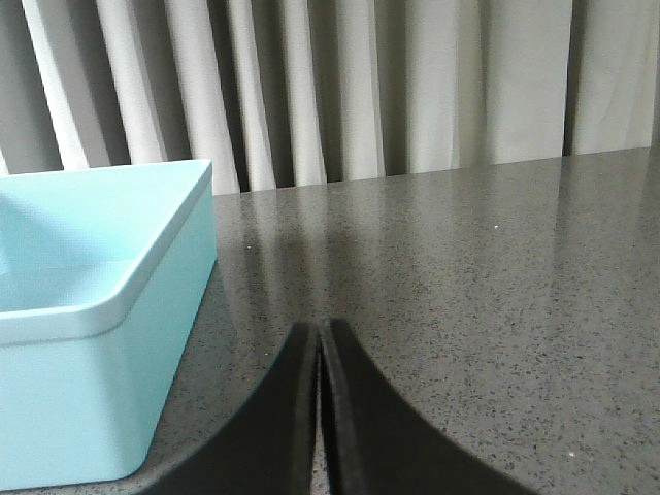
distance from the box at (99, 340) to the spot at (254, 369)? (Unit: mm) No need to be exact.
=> Roughly 128 mm.
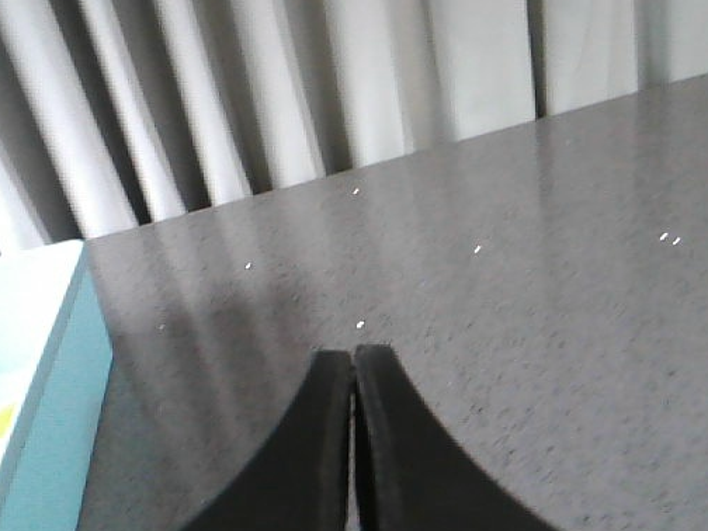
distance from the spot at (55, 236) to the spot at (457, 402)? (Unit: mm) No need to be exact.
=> Roughly 537 mm.
